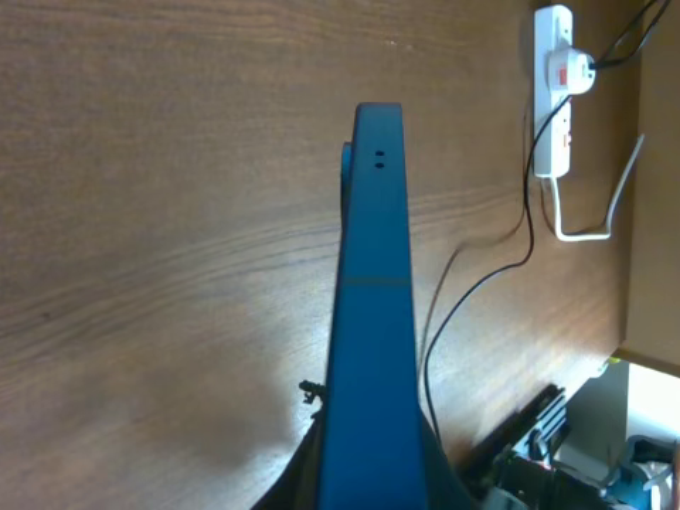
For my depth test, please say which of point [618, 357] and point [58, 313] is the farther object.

point [618, 357]

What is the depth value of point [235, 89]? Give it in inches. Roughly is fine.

12 in

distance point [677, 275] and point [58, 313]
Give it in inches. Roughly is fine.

38 in

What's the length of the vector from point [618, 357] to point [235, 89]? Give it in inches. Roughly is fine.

37 in

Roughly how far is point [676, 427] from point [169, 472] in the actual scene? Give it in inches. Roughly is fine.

112 in

